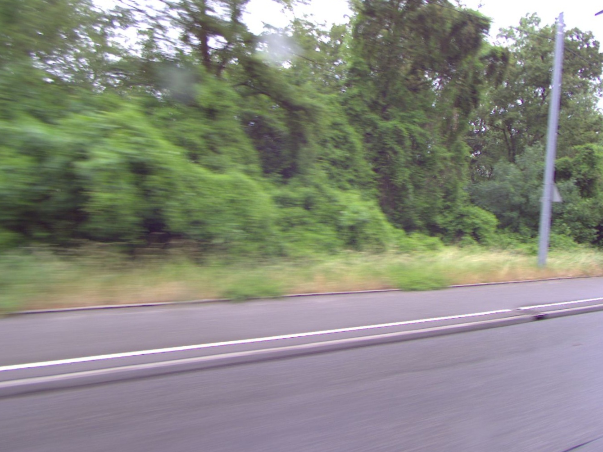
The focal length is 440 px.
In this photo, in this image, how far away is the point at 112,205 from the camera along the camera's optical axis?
330 inches

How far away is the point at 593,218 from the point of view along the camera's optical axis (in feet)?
82.2

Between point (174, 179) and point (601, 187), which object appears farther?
point (601, 187)

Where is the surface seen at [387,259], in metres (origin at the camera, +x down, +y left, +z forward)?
(0.89, -2.32, 11.97)

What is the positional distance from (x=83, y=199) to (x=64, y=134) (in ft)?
4.17

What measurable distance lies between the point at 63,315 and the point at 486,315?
23.1 feet

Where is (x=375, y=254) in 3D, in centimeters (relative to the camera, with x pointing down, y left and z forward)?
(70, -189, 1133)

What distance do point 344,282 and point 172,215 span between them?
13.0 feet

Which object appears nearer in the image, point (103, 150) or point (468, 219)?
point (103, 150)

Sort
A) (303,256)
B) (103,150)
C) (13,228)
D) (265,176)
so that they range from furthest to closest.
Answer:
1. (265,176)
2. (303,256)
3. (13,228)
4. (103,150)

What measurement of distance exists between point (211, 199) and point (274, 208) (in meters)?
2.56

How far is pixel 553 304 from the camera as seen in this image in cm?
943

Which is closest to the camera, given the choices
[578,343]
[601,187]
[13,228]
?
[578,343]

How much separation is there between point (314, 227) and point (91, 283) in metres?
6.79

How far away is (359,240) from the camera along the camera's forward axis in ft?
43.7

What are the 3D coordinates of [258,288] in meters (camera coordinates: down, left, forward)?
(1.19, 0.84, 8.74)

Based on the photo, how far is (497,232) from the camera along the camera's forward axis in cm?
2448

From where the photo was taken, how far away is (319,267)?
34.3 ft

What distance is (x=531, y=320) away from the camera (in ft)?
26.7

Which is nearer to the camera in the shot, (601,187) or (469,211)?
(469,211)

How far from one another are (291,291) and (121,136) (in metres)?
4.36

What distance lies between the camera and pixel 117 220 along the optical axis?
29.0ft

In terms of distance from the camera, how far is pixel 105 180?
8.06 meters
